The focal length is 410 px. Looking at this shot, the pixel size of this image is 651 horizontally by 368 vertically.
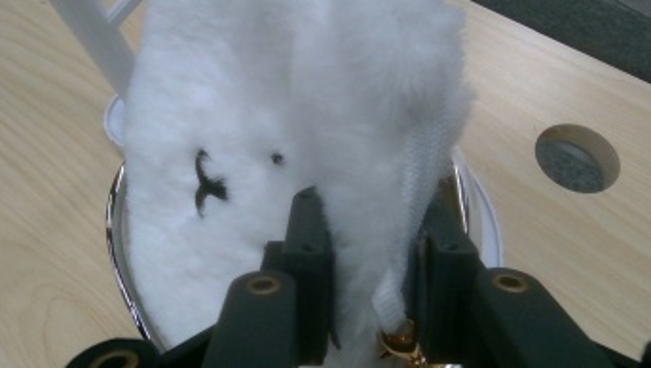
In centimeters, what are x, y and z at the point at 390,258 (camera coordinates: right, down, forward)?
(1.3, 1.5, 8.4)

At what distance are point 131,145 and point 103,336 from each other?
14.1cm

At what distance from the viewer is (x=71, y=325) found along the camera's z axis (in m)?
0.21

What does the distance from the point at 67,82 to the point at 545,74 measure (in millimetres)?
333

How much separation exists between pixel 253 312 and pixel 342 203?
0.03 metres

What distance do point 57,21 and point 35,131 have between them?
106mm

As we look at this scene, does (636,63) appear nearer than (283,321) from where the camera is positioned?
No

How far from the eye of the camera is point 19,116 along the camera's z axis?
278 mm

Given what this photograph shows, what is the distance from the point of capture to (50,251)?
232 millimetres

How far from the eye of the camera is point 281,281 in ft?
0.23

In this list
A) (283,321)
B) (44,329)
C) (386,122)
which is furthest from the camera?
(44,329)

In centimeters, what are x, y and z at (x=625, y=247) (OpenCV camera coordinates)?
(16.5, 3.5, 22.4)

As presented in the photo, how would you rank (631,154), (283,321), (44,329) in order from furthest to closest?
(631,154)
(44,329)
(283,321)

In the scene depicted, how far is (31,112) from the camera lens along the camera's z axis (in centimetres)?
27.9

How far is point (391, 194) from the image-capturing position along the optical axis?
0.276 feet

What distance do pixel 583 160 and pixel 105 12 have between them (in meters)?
0.28

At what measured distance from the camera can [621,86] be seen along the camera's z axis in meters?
0.28

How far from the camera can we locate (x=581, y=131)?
0.26m

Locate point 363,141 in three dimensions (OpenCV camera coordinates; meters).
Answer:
(0.008, -0.009, 0.084)

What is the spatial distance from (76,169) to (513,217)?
265 millimetres

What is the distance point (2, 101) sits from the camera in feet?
0.93

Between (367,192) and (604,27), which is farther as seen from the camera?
(604,27)

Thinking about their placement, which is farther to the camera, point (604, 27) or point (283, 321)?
point (604, 27)
